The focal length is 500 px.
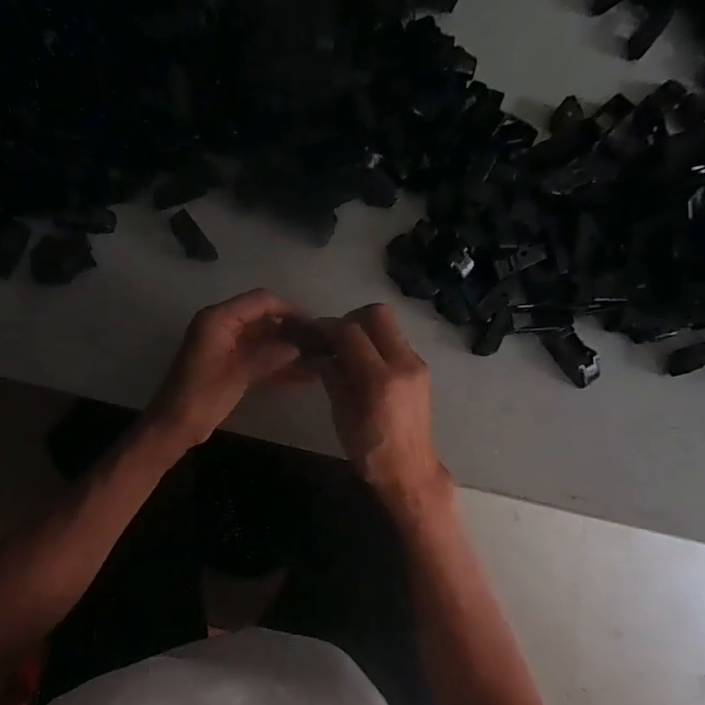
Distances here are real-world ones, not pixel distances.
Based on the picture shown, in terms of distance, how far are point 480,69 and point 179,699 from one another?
1.877ft

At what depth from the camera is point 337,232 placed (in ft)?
1.445

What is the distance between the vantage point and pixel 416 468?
0.335m

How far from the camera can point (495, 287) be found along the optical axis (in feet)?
1.425

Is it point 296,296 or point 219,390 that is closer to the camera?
point 219,390

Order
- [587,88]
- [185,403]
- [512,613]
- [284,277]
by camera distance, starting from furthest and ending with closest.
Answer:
[512,613], [587,88], [284,277], [185,403]

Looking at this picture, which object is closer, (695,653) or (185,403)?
(185,403)

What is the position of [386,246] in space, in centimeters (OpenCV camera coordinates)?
(2.5, -9.5, 44.6)

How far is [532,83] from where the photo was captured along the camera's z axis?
0.522 m

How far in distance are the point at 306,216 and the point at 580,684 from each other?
3.141ft

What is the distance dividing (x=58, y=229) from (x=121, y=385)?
148 millimetres

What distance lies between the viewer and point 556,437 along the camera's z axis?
44.4cm

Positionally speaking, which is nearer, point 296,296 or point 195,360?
point 195,360

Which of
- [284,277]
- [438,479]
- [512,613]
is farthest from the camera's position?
[512,613]

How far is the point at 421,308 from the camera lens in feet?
1.456

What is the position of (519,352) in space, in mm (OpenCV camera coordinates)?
(133, -2, 447)

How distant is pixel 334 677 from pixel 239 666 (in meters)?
0.063

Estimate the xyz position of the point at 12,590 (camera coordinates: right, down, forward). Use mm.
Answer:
(-241, 168, 315)

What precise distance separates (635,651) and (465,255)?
876 mm

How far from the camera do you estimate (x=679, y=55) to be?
537 mm

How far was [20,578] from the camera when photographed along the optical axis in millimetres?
321

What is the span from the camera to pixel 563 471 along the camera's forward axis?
0.441 m

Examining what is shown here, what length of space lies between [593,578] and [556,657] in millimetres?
151
